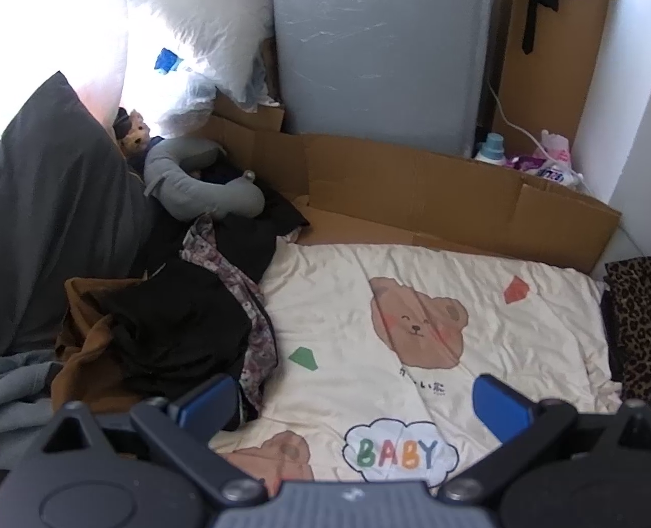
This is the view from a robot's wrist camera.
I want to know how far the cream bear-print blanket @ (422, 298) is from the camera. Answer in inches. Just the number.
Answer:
28.9
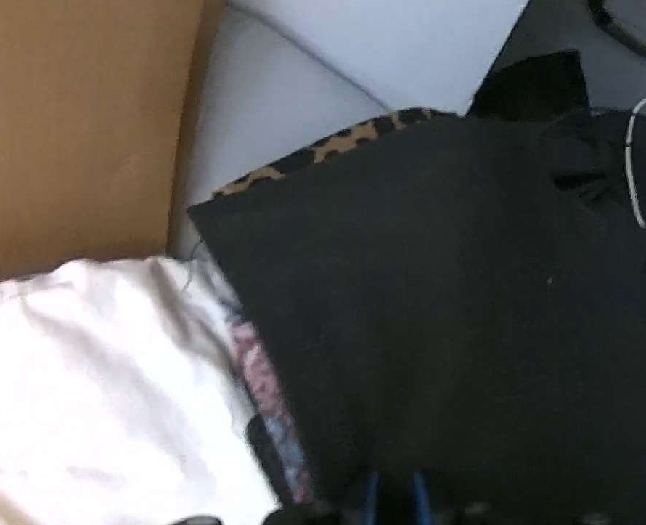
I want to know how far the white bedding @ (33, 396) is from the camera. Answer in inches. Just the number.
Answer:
8.6
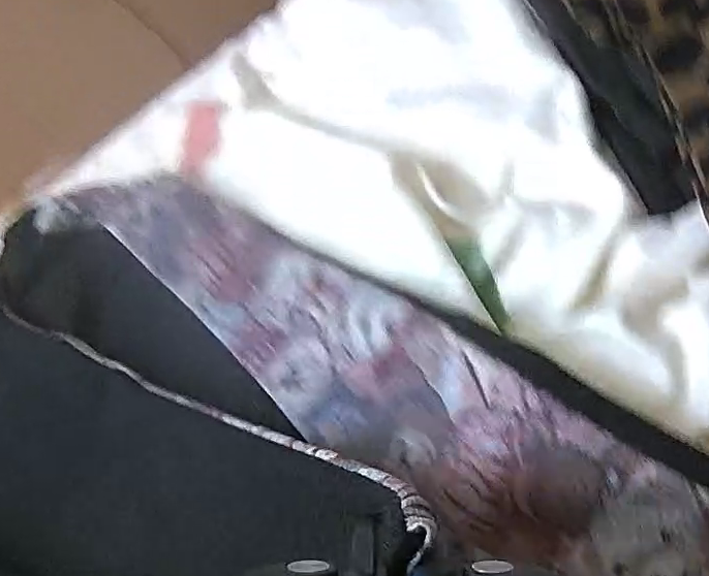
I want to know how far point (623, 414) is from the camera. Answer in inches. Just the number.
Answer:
7.7
